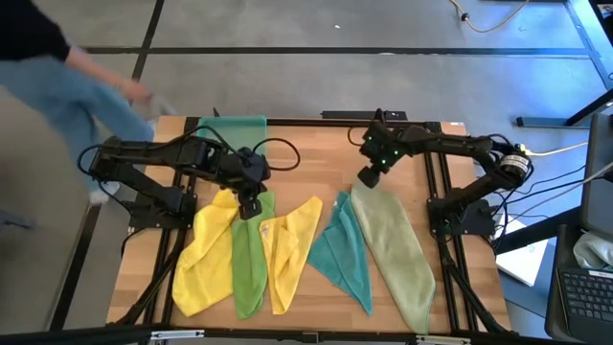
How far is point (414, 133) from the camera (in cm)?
81.1
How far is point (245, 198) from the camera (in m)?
0.721
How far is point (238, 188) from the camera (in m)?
0.708
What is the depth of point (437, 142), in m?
0.762
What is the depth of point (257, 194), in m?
0.741
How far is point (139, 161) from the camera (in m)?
0.625
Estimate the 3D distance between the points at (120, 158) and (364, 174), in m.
0.636
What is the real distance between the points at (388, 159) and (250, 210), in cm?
45.0
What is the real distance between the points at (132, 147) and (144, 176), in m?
0.204
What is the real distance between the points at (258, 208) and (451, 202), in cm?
57.9
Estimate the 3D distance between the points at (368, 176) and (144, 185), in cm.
62.8
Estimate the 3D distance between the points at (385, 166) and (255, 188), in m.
0.424
